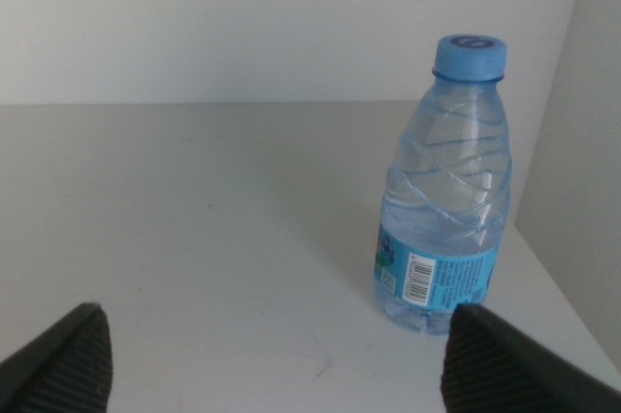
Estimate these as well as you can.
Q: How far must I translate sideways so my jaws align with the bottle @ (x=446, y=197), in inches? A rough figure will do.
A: right 4 in
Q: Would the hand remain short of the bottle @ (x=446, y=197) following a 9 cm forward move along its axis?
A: yes
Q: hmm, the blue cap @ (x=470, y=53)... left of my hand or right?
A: right
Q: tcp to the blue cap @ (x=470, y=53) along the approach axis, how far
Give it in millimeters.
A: about 152 mm
